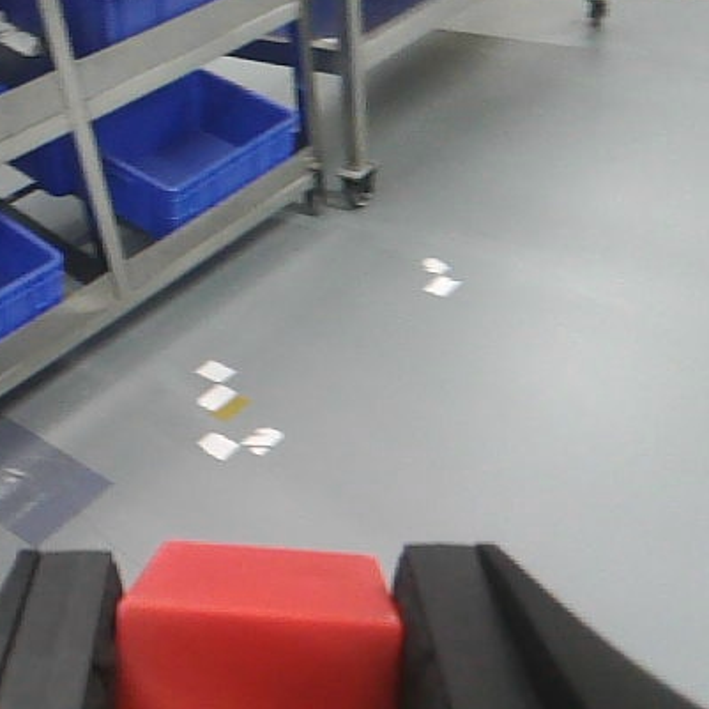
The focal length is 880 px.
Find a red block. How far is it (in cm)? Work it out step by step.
Location: (259, 701)
Endpoints: (119, 681), (396, 691)
Apparent size = sqrt((396 - 119)^2 + (691 - 681)^2) = 277 px
Physical size: about 3.2 cm
Depth = focal length * physical size / apparent size = 880 * 3.2 / 277 = 10.2 cm
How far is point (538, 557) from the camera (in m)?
1.26
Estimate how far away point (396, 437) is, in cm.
150.6
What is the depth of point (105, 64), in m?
1.58
